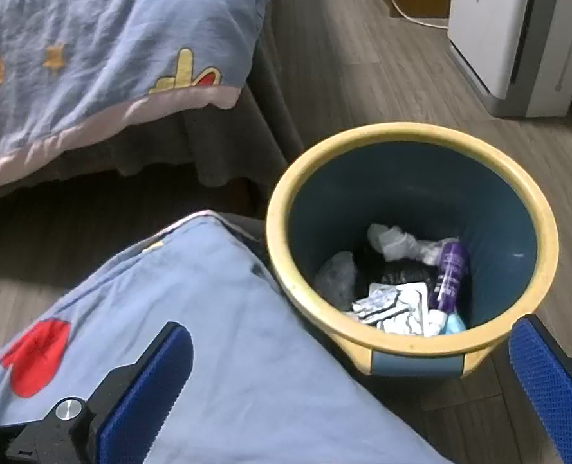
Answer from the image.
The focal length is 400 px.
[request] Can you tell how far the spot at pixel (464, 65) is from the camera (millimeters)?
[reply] The depth is 933 millimeters.
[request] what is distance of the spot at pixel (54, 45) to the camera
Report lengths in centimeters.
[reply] Around 41.7 centimeters.
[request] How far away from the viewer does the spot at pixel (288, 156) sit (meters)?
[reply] I'd estimate 0.613 meters.
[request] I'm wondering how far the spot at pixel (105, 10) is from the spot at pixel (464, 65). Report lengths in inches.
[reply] 36.0 inches
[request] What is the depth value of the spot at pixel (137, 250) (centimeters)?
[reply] 37.6 centimeters from the camera.
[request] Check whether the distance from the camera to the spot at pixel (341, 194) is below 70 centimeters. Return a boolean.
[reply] true
